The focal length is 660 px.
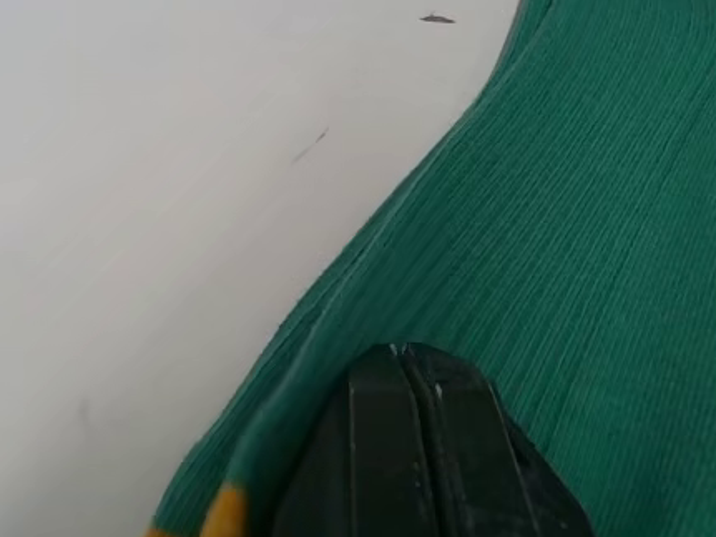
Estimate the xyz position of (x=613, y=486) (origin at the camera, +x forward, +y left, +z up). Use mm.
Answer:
(88, -35, -30)

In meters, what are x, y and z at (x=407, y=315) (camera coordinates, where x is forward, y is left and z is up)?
(0.096, -0.007, -0.007)

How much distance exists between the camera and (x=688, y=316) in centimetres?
10.4

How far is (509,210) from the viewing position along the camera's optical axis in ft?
0.367

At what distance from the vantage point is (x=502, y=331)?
99 mm

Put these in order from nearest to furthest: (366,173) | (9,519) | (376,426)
1. (376,426)
2. (9,519)
3. (366,173)

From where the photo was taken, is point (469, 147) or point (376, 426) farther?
point (469, 147)

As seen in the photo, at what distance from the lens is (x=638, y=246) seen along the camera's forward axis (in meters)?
0.111

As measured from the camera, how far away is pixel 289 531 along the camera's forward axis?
62 millimetres

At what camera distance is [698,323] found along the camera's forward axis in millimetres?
103

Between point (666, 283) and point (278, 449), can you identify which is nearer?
point (278, 449)

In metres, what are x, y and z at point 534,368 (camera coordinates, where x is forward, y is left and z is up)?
(0.096, -0.026, -0.015)

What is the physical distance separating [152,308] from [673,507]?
0.283ft

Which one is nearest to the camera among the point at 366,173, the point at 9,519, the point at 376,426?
the point at 376,426

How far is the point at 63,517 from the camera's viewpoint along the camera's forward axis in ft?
0.304

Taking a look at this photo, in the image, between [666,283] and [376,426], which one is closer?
[376,426]

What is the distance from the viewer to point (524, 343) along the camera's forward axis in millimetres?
98

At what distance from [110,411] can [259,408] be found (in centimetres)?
3.5

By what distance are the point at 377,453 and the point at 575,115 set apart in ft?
0.294

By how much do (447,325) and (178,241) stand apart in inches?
2.14

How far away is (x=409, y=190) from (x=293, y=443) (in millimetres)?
49

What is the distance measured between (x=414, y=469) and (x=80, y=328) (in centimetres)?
7.3

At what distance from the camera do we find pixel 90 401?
0.342 ft
